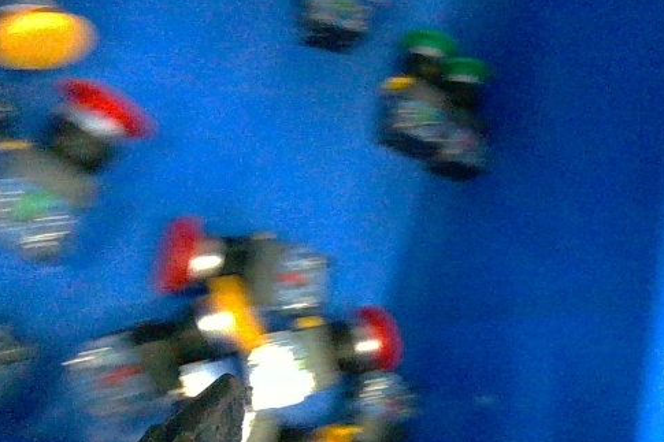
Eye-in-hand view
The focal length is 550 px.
### Looking at the image, is the red cap at pixel [181, 240] situated on the gripper's left or right?
To bring the tool in line with the red cap at pixel [181, 240], nudge it left.

### Determine how far the end effector tips are from the yellow cap at pixel [26, 37]. Report lengths in centimeters.
The Euclidean distance from the gripper fingertips to the yellow cap at pixel [26, 37] is 23.6cm.

### How far must the jaws travel forward to reach the level of the red cap at pixel [181, 240]? Report lengths in centimeters.
To be level with the red cap at pixel [181, 240], the gripper must still advance 14.5cm.

